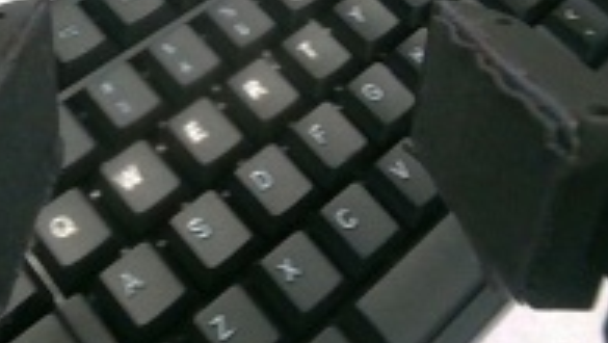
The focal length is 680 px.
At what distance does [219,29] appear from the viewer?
0.553ft

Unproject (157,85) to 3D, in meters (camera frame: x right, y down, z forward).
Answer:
(-0.036, -0.021, 0.162)

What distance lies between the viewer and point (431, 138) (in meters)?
0.115

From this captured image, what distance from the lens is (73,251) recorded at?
137 mm

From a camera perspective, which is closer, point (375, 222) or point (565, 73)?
point (565, 73)

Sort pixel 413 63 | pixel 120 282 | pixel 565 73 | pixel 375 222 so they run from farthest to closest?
pixel 413 63 → pixel 375 222 → pixel 120 282 → pixel 565 73

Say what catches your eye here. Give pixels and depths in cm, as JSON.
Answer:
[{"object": "letter keys", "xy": [204, 138], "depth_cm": 15.5}]

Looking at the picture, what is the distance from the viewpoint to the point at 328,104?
0.547 feet

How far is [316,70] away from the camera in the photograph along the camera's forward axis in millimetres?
169

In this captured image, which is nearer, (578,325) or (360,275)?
(360,275)

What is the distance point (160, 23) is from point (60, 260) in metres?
0.067

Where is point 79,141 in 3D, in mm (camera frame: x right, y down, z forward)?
(-51, -7, 147)

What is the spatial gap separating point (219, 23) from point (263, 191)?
0.046m

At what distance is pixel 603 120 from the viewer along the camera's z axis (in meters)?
0.082

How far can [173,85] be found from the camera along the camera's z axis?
0.159m

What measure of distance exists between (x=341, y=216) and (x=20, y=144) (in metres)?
0.084

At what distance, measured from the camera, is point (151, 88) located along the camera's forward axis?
6.35 inches

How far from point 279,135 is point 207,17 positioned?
0.118 ft
